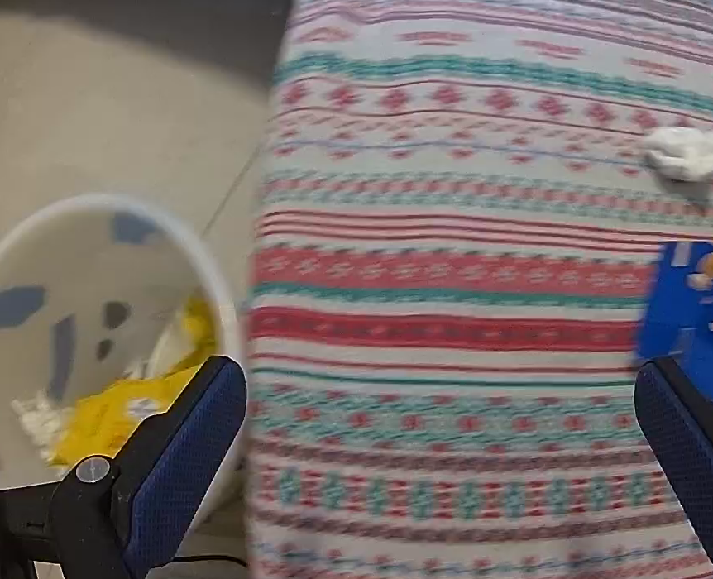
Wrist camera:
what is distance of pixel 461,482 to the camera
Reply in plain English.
Pixel 461,482 sits 17.8 centimeters from the camera.
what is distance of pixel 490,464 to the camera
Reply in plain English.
Pixel 490,464 sits 17.9 centimeters from the camera.
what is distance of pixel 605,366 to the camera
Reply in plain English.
Pixel 605,366 sits 18.8 centimeters from the camera.
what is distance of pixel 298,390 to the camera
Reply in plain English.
Pixel 298,390 sits 20.0 centimeters from the camera.
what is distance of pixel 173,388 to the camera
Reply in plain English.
Pixel 173,388 sits 27.1 centimeters from the camera.
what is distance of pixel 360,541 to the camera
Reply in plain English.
Pixel 360,541 sits 17.7 centimeters from the camera.
